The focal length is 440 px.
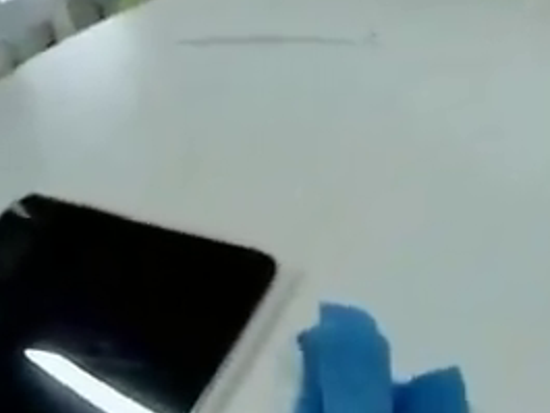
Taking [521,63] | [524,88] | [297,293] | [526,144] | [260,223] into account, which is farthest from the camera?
[521,63]

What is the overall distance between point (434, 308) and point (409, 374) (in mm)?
33

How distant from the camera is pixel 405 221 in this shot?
0.21 metres

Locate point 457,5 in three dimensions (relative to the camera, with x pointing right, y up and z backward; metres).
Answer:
(0.263, 0.317, -0.578)

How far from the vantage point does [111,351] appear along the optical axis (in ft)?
0.54

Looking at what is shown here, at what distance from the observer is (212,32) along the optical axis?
57.7 centimetres

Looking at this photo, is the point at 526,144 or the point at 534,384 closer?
the point at 534,384

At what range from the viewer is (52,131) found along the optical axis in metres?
0.40

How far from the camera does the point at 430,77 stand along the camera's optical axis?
1.132 ft

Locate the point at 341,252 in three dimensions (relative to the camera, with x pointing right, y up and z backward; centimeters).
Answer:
(3.0, -2.1, -19.7)

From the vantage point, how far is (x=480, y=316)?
155 millimetres

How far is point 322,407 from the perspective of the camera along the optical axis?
0.11 meters

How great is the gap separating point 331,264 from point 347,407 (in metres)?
0.09

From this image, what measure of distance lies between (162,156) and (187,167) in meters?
0.03

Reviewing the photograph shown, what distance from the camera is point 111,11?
4176 millimetres

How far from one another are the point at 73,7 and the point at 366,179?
483.2 centimetres

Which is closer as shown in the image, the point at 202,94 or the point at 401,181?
the point at 401,181

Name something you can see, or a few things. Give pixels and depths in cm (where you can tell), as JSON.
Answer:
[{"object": "cleaning cloth", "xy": [364, 393], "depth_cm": 10.7}, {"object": "mirror", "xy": [77, 345]}]
